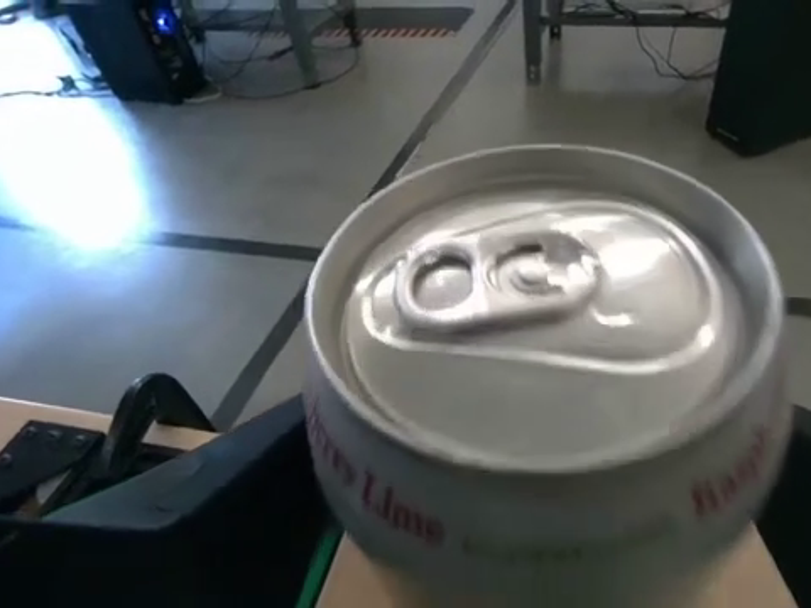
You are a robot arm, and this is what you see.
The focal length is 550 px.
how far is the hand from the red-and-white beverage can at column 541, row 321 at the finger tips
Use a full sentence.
The gap between the jaw tips and the red-and-white beverage can at column 541, row 321 is about 4 centimetres.
